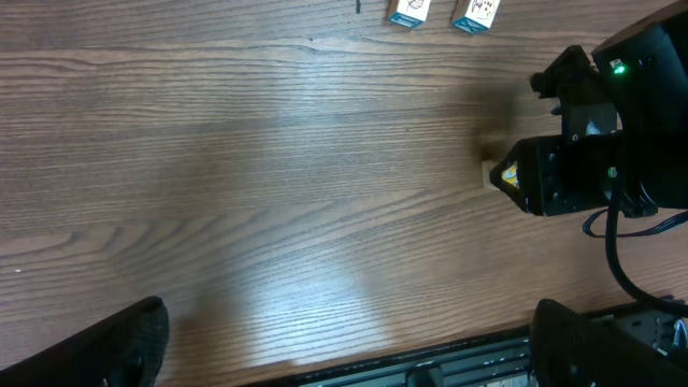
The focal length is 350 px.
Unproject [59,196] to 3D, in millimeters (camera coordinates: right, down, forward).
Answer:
(-264, 2, 320)

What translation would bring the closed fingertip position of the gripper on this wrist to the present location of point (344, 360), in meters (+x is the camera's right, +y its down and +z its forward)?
(0.000, 0.168, 0.327)

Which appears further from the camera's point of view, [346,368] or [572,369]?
[346,368]

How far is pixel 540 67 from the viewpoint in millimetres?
394

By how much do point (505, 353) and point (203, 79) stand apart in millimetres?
483

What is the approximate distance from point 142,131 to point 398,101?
0.827 feet

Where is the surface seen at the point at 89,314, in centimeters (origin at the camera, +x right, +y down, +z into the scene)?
(-25.7, 12.1, 34.8)

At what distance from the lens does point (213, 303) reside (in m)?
0.373

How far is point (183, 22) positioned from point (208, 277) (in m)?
0.249

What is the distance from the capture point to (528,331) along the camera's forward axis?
1.515ft

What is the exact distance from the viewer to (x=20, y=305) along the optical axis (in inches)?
13.12

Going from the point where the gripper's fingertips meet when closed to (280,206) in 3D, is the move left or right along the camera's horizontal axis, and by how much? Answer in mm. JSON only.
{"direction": "left", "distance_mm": 67}

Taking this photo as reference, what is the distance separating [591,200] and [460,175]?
14.7 centimetres

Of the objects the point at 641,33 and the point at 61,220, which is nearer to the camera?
the point at 641,33

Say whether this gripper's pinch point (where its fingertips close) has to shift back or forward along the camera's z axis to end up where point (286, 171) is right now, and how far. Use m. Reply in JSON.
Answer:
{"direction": "forward", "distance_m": 0.264}

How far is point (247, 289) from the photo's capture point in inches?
14.87

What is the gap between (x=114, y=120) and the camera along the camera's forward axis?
31.6 centimetres

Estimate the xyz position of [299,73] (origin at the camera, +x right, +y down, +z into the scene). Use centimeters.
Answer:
(-4.5, -11.8, 34.2)

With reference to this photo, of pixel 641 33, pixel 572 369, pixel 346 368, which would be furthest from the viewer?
pixel 346 368

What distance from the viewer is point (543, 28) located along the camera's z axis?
0.385 metres

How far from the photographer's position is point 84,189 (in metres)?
0.323

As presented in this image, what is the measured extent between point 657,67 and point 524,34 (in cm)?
21.9

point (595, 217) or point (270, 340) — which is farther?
point (595, 217)

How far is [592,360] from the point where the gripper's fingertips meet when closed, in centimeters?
5.7

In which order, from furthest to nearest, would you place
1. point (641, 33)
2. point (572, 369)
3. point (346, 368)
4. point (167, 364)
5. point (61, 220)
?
point (346, 368) → point (167, 364) → point (61, 220) → point (641, 33) → point (572, 369)

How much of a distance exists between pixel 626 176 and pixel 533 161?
6.2 cm

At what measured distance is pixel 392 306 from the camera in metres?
0.421
